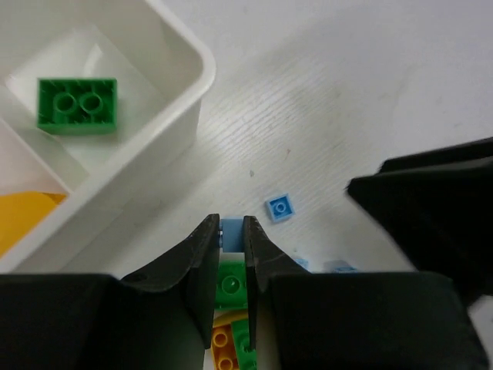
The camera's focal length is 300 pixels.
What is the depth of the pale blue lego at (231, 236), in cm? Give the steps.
True span ~ 1.6 cm
Endpoints: (231, 217), (231, 252)
Span in the image = 252 - 217 = 35 px
Depth = focal length * true span / span in the image = 300 * 1.6 / 35 = 13.7 cm
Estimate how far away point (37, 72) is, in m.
0.212
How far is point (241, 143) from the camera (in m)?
0.225
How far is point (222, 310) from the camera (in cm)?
20.4
